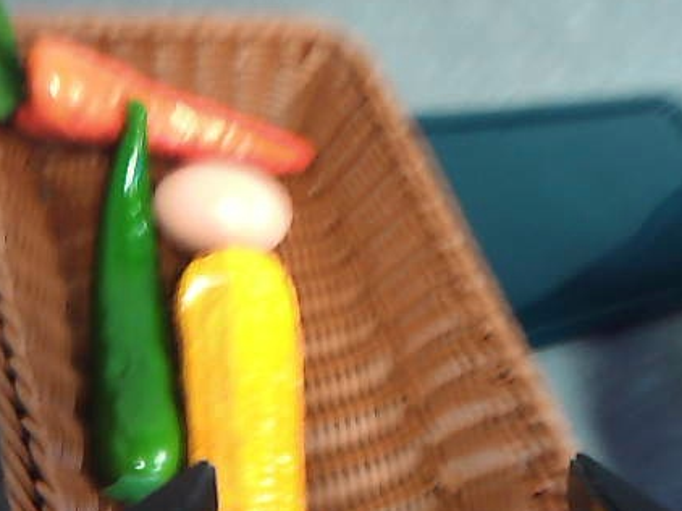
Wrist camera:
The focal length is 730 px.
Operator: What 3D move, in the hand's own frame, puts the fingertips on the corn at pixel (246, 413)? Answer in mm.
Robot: 56 millimetres to the left, 63 millimetres down, 136 millimetres forward
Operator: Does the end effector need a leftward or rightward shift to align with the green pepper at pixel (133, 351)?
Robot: left
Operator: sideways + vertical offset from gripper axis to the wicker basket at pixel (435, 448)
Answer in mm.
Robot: 17 millimetres to the right, 109 millimetres down
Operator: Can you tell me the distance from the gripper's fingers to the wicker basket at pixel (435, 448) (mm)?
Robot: 215 millimetres
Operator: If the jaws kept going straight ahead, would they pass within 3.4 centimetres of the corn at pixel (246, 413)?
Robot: no
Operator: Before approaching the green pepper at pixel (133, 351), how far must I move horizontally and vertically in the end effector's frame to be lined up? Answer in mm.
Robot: 103 millimetres to the left, 47 millimetres down
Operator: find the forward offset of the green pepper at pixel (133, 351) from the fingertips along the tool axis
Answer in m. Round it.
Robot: 0.16 metres
